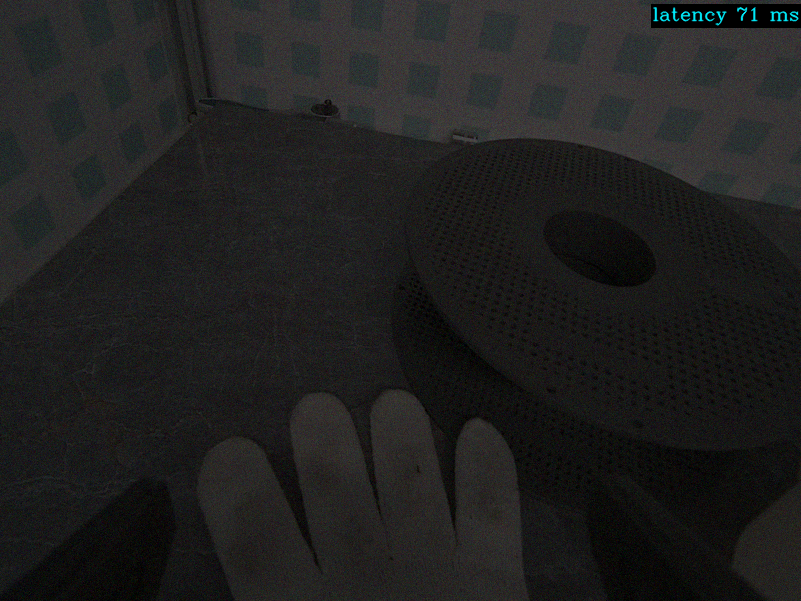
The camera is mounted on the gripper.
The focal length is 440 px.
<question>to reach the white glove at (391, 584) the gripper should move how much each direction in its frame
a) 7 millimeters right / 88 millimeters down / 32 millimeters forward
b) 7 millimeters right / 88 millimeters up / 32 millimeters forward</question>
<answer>a)</answer>
